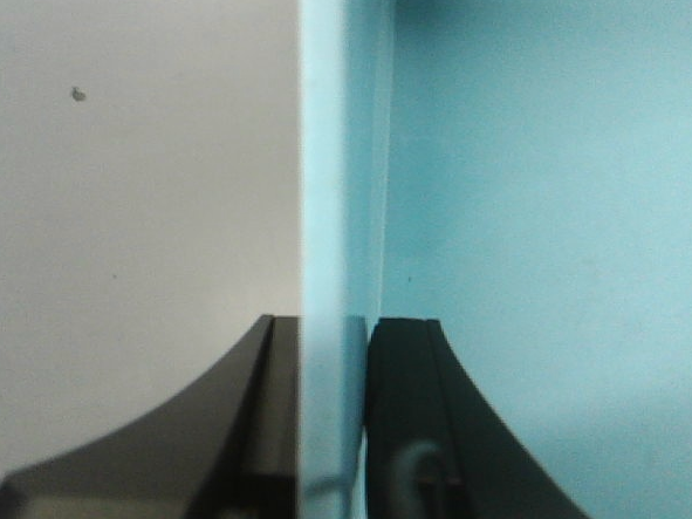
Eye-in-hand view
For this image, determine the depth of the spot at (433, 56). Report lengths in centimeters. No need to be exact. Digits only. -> 19
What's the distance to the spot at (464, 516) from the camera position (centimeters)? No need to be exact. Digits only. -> 7
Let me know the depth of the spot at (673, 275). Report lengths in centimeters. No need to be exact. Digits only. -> 19
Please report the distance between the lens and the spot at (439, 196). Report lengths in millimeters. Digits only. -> 196
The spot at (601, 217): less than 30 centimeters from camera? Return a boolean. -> true
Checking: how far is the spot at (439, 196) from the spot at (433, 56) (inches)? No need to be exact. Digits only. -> 2
